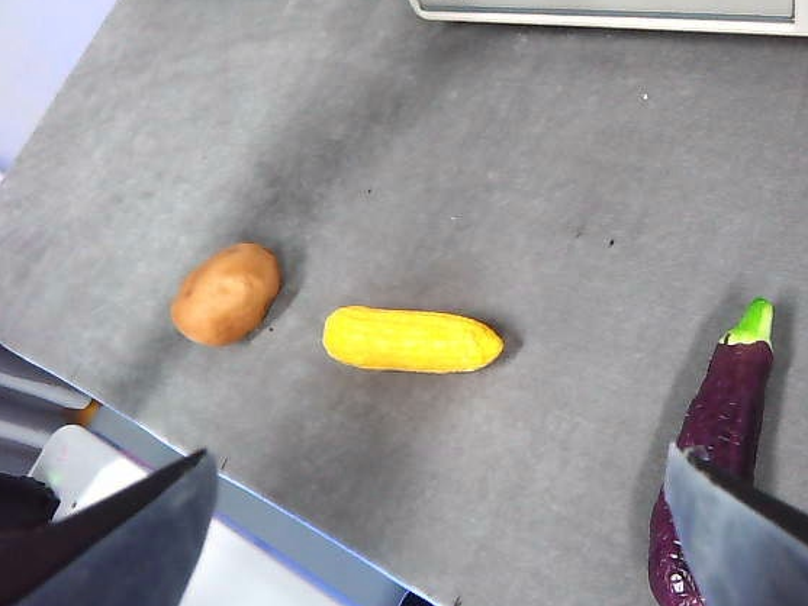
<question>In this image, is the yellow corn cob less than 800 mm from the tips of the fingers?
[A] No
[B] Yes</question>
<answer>B</answer>
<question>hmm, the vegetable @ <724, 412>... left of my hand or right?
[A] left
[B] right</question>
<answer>B</answer>
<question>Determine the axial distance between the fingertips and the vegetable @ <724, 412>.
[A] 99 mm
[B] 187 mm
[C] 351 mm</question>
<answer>B</answer>
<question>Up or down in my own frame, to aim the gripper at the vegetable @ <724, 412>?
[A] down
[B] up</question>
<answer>A</answer>
